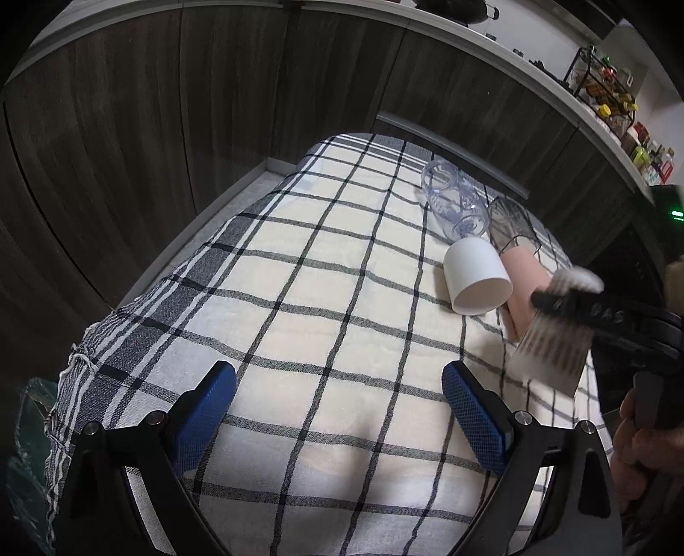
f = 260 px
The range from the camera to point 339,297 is 23.6 cm.
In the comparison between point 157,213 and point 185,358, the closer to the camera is point 185,358.
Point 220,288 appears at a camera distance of 20.7 cm.
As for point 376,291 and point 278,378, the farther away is point 376,291.
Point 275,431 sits 16.1 cm from the camera.
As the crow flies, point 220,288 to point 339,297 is 10.5 cm.
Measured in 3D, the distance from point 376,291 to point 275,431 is 15.5 cm.
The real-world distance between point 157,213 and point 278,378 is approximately 63.1 cm.
